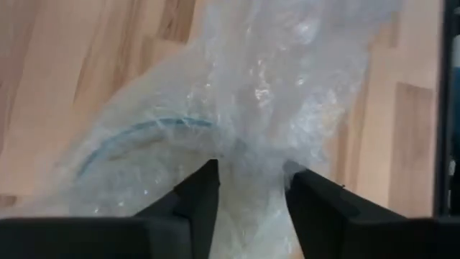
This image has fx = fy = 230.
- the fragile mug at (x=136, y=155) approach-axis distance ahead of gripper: 3.3 inches.
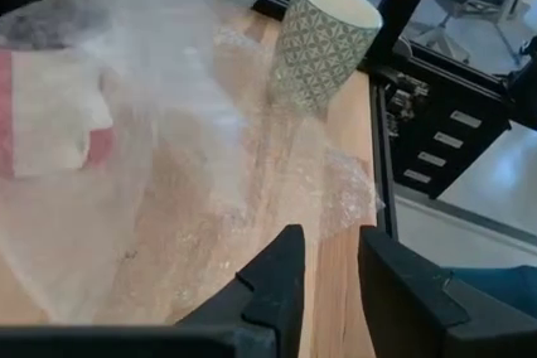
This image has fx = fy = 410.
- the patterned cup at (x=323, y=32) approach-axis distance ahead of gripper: 10.3 inches.
